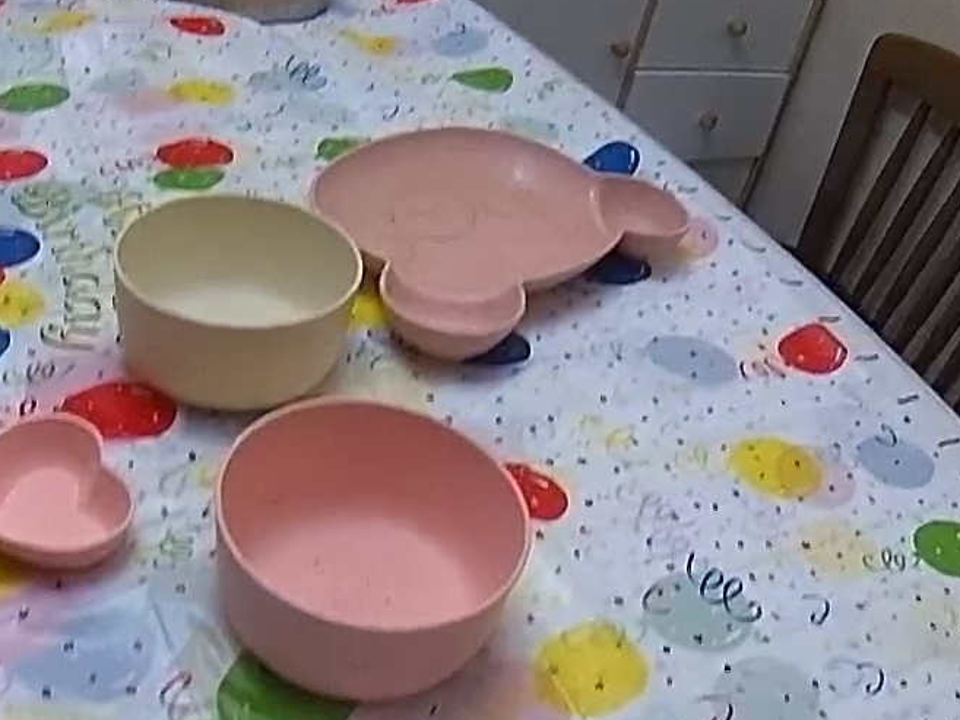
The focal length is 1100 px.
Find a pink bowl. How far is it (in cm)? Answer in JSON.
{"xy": [371, 567], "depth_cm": 42.8}
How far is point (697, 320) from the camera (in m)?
0.614
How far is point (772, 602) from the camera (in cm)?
46.7
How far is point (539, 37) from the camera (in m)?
1.115
